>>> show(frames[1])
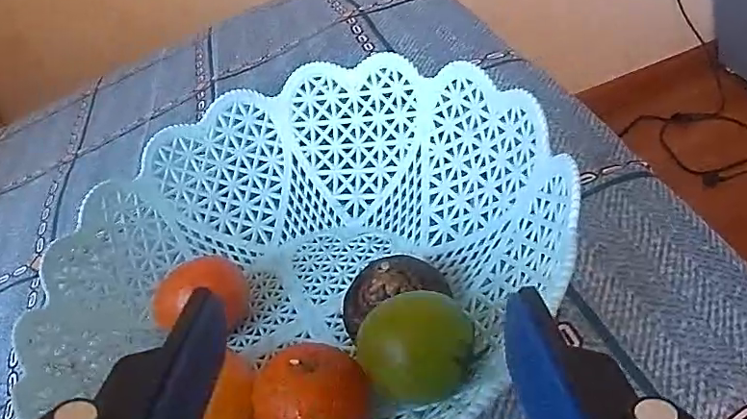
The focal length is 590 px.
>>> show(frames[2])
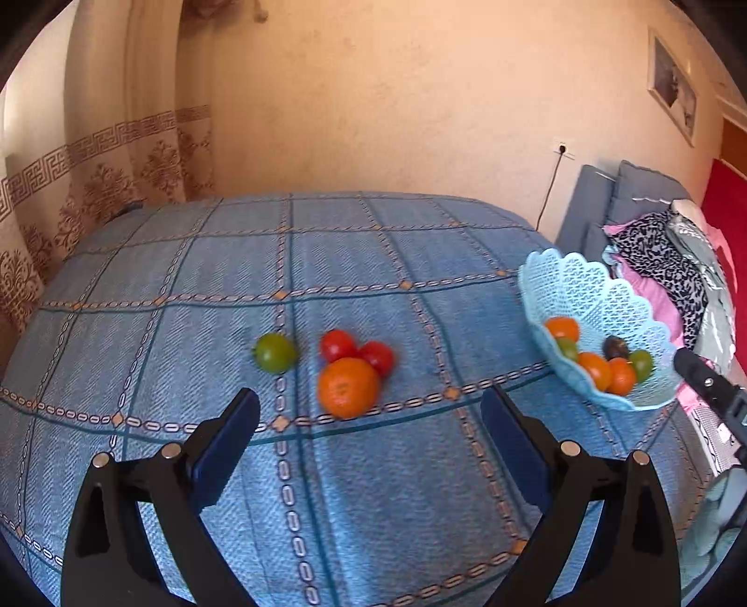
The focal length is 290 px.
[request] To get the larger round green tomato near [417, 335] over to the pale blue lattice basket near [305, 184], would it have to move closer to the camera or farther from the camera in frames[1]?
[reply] farther
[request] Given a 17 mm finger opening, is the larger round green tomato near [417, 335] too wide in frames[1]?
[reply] yes
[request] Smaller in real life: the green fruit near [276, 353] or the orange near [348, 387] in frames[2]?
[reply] the green fruit
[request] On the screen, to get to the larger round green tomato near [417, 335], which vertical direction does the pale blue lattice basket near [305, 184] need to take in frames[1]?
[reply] down
